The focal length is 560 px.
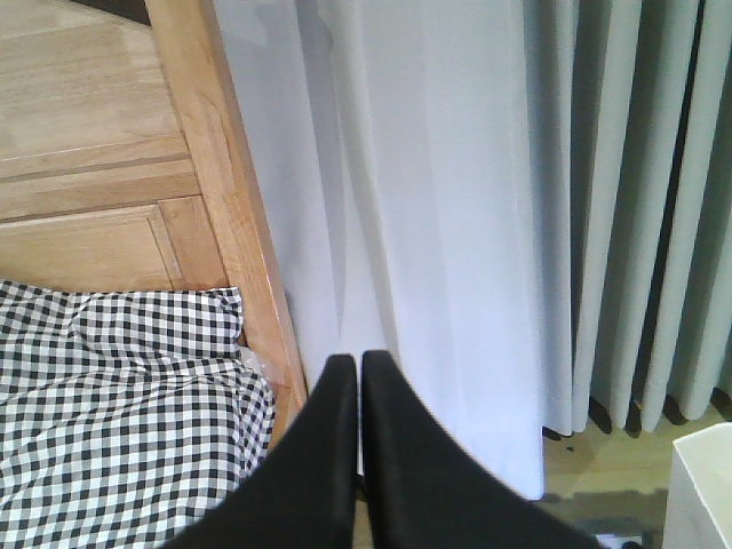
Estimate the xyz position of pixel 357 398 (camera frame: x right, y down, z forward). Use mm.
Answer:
(1, 26, 98)

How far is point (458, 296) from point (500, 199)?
0.18 m

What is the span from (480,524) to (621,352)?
1.21m

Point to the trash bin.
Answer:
(700,493)

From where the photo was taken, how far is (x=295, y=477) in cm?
7.4

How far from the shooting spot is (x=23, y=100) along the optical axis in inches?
28.23

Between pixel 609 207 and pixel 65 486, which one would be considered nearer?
pixel 65 486

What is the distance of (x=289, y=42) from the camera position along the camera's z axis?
81.3cm

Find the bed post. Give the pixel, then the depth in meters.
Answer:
(235,219), 0.777 meters

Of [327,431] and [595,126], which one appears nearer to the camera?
[327,431]

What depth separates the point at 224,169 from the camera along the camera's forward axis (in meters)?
0.74

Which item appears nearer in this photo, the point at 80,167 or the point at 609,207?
the point at 80,167

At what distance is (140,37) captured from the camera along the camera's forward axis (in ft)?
2.23

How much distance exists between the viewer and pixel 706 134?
892 mm

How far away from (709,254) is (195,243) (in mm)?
908

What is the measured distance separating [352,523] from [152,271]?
82.4cm

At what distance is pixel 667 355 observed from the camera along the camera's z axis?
1.11m

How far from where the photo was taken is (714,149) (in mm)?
979

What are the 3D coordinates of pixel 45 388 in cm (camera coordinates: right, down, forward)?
(-38.7, 17.3, 72.0)
